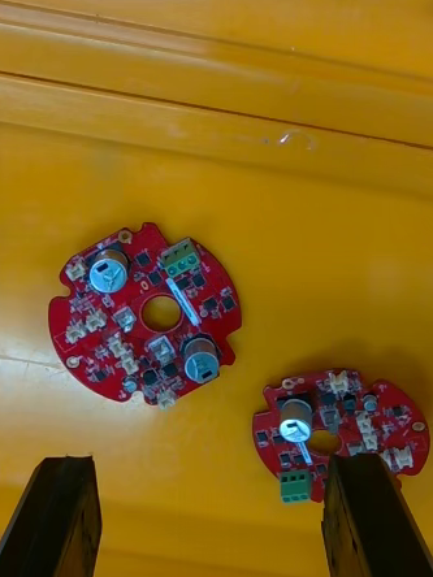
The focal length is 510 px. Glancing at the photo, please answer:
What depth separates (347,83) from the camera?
15.0 cm

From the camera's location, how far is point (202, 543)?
13.15 inches

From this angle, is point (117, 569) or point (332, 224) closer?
point (332, 224)

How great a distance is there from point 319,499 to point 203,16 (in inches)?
10.23

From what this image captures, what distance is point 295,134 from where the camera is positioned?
0.156 metres

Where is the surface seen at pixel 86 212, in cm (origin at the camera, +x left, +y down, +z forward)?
(6.1, -3.6, 23.8)

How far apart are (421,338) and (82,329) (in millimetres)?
169

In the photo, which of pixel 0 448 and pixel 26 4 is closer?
pixel 26 4

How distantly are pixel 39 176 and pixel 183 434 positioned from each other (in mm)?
161

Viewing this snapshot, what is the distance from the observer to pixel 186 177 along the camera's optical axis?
22.9 cm

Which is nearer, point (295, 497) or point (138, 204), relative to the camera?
point (138, 204)

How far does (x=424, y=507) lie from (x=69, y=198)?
268 millimetres

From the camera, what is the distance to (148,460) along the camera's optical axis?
305 millimetres

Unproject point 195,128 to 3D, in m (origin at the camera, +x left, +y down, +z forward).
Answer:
(0.007, -0.051, 0.157)

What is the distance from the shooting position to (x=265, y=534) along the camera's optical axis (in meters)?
0.329

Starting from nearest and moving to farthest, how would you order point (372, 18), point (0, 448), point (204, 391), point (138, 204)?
1. point (372, 18)
2. point (138, 204)
3. point (204, 391)
4. point (0, 448)

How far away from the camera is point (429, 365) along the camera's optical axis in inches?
10.66

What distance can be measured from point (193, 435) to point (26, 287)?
0.122 metres

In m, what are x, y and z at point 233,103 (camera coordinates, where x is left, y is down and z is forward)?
(-0.005, -0.057, 0.153)

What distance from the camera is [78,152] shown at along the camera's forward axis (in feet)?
0.738

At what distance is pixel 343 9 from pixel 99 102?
4.42 inches

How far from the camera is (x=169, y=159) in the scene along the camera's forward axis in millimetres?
225

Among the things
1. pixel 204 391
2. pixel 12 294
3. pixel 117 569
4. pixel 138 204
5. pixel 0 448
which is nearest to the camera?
pixel 138 204
